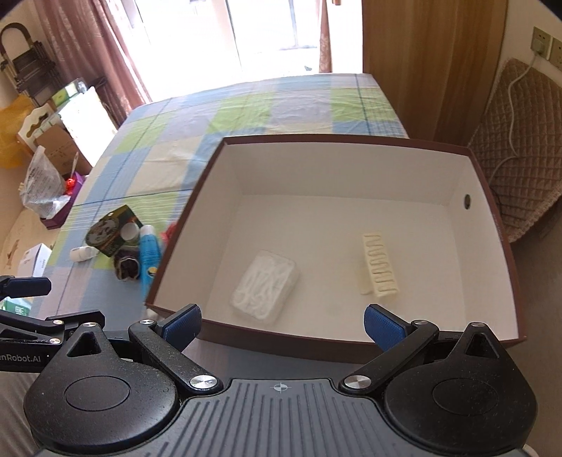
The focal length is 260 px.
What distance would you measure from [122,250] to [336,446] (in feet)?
1.326

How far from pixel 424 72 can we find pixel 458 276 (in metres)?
0.681

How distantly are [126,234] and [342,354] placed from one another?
0.361 m

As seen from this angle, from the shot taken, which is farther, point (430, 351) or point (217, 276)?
point (217, 276)

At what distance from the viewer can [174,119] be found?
24.40 inches

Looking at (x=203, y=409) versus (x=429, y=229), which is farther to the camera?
(x=429, y=229)

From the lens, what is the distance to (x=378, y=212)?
36.2 centimetres

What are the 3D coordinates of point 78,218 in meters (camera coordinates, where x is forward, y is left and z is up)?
(0.476, 0.467, 0.060)

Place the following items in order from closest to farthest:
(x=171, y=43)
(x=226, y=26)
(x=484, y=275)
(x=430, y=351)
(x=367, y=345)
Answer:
1. (x=430, y=351)
2. (x=367, y=345)
3. (x=484, y=275)
4. (x=226, y=26)
5. (x=171, y=43)

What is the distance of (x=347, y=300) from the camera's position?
301 millimetres

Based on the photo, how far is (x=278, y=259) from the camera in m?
0.318

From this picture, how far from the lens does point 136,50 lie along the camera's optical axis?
117.3cm

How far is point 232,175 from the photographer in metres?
0.371

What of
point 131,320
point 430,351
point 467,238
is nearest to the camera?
point 430,351

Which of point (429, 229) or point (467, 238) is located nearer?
point (467, 238)

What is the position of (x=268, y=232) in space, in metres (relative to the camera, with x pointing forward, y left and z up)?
(0.372, 0.016, 0.016)

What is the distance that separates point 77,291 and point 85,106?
121.8cm

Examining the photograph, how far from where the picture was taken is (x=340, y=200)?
383mm

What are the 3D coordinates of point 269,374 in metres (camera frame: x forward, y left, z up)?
(0.269, 0.012, -0.145)

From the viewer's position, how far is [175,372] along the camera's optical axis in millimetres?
60

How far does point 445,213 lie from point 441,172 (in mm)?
74

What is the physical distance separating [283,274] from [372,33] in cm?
70.1

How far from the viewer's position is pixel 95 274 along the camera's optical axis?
14.99 inches
